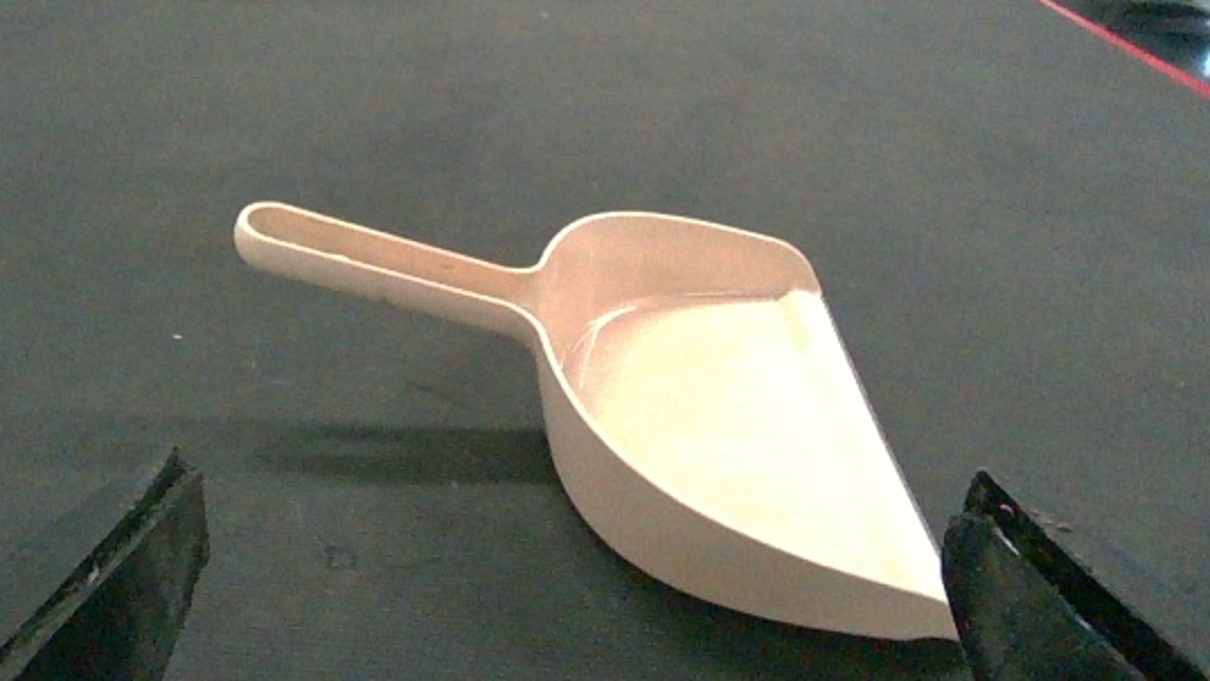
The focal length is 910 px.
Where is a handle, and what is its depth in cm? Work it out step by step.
Pixel: (300, 244)
Endpoints: (235, 227), (525, 304)
Size in the image = sqrt((525 - 235)**2 + (304 - 227)**2) = 300 px
True size ~ 12.7 cm
Distance = focal length * true size / size in the image = 910 * 12.7 / 300 = 38.5 cm
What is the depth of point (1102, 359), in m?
0.484
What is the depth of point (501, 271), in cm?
38.7
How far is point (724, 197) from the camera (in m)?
0.637
